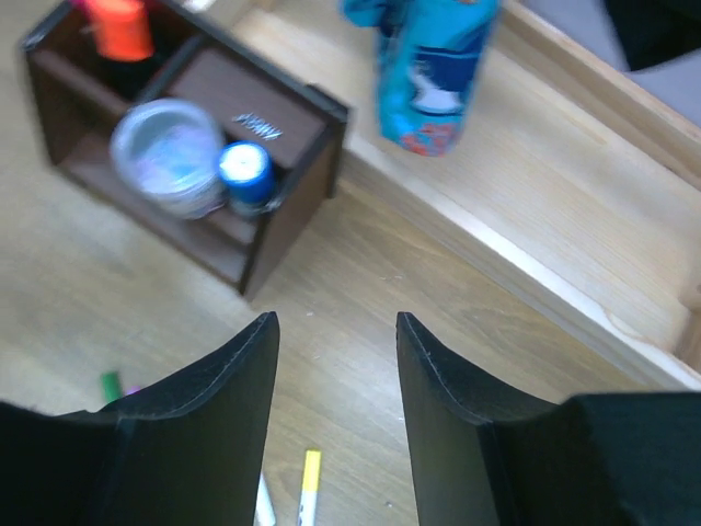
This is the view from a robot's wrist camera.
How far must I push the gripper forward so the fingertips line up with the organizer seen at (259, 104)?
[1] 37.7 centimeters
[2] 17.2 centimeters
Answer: 2
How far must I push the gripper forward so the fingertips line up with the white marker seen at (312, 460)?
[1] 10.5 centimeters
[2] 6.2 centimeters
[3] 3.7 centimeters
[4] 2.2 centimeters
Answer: 4
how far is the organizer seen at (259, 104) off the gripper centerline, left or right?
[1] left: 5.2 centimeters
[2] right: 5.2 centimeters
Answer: 1
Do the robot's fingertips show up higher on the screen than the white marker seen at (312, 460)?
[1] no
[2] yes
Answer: 2
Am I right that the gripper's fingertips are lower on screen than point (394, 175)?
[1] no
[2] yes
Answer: 2
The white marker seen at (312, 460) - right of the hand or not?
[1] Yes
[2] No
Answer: 2
